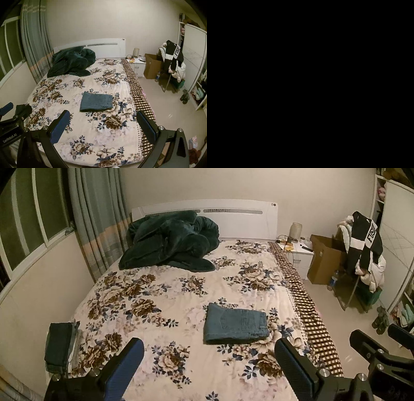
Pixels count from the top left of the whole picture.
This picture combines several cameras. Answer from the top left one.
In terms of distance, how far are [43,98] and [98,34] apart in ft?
5.473

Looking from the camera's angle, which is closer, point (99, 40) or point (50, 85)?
point (50, 85)

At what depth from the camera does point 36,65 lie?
3.869 feet

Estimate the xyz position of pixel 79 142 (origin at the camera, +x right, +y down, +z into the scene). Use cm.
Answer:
(-20.1, 46.4, 52.9)

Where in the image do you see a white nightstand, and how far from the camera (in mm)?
[138,66], 1675 mm

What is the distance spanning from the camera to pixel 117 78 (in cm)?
113.0

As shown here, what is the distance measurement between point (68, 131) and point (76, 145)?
5.63 inches

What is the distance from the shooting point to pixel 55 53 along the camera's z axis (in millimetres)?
1724

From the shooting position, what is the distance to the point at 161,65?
1522 mm

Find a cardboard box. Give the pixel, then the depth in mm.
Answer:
[151,66], 1620 mm

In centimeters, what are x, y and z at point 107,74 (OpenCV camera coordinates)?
(6.9, -20.7, 123.0)

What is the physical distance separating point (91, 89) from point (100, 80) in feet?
0.672

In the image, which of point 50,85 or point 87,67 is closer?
point 50,85

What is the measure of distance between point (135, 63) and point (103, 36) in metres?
0.946

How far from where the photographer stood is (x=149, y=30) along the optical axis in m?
1.352

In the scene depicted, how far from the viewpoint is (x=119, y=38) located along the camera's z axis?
1564 millimetres

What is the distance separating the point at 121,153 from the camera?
0.455m

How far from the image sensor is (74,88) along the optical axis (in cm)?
101.1

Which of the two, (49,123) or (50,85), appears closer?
(49,123)
